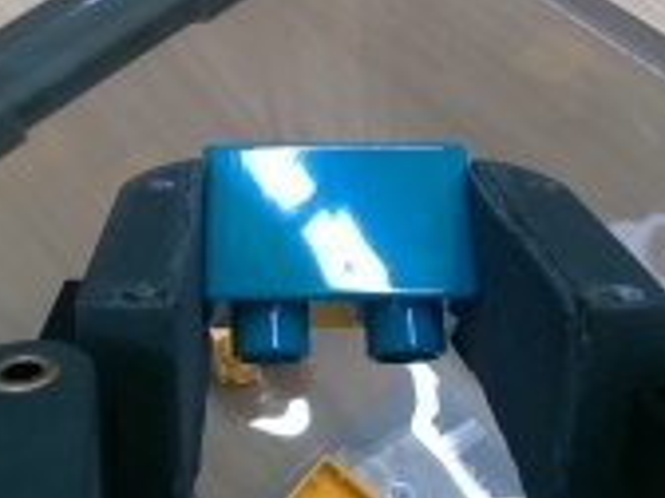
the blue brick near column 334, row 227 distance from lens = 10.2cm
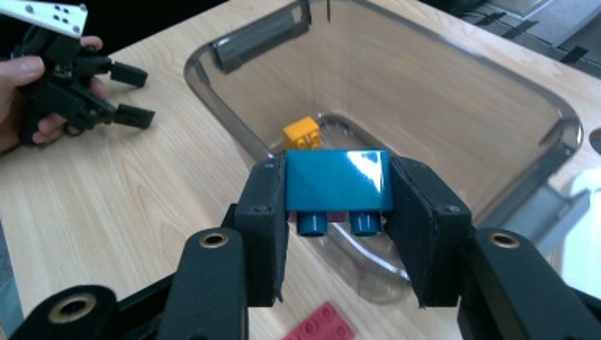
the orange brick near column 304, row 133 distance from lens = 32.6cm
